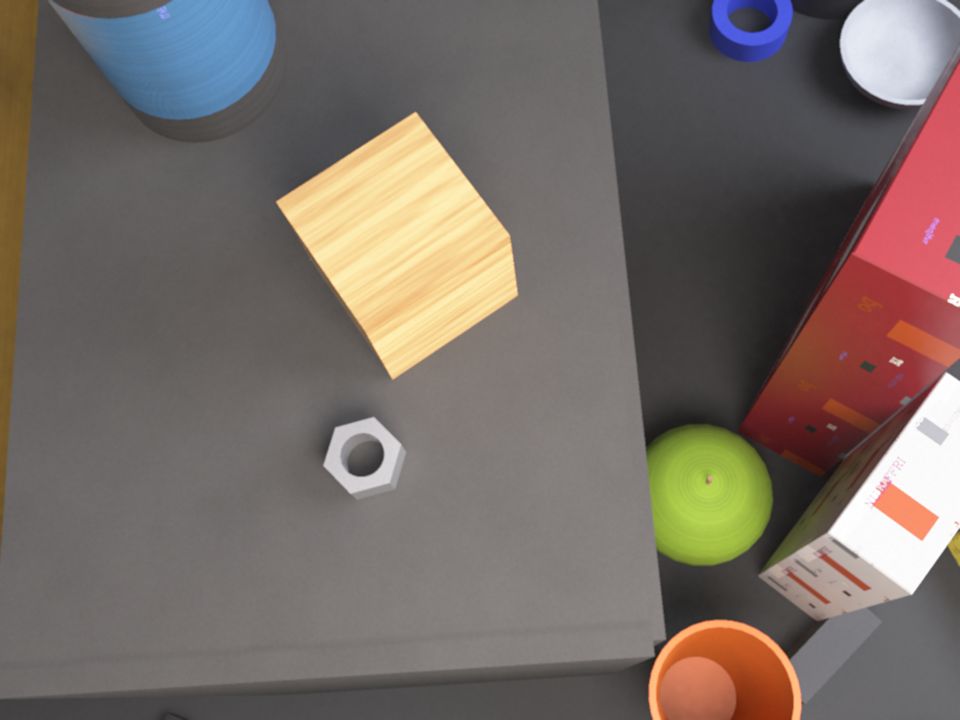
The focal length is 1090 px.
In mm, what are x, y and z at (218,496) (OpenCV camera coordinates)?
(-75, 39, 312)

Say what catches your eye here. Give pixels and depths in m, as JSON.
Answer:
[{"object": "nut", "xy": [352, 439], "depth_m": 0.306}]

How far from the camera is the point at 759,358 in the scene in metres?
0.647

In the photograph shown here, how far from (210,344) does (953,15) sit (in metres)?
0.552

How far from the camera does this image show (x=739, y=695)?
582 mm

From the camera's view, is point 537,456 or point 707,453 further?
point 707,453

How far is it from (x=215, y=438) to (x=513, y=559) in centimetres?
9.3

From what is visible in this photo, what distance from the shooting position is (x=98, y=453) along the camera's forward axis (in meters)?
0.319

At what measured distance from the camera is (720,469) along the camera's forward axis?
561mm

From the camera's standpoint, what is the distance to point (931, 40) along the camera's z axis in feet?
2.266

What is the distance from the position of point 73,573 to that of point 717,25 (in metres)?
0.540

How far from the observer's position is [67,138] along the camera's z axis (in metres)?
0.350

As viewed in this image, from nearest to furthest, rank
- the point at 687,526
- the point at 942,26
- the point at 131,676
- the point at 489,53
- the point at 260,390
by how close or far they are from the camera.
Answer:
the point at 131,676 < the point at 260,390 < the point at 489,53 < the point at 687,526 < the point at 942,26

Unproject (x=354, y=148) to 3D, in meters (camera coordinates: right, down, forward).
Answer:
(-0.039, -0.066, 0.341)

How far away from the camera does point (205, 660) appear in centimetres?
29.9

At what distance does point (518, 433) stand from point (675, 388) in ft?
1.152

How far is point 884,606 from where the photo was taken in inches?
23.65

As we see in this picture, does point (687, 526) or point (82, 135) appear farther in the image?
point (687, 526)
